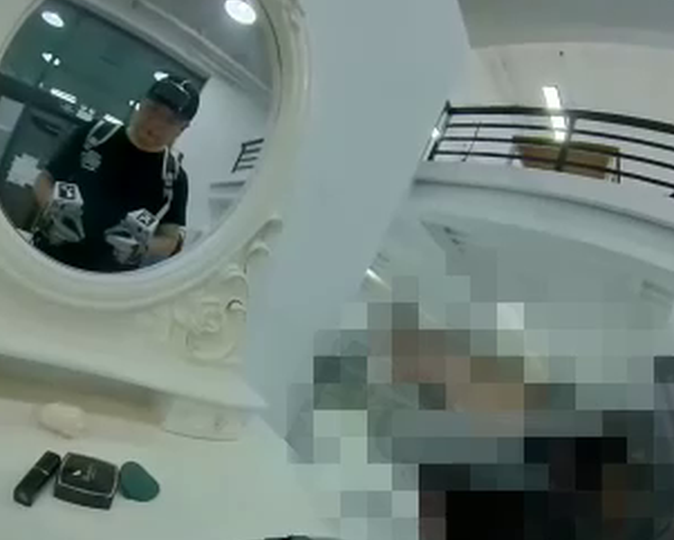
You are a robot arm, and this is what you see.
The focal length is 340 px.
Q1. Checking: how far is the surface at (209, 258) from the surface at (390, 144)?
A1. approx. 549 mm

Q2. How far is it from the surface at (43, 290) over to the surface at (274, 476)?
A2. approx. 480 mm

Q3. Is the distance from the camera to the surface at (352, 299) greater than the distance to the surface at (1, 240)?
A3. yes

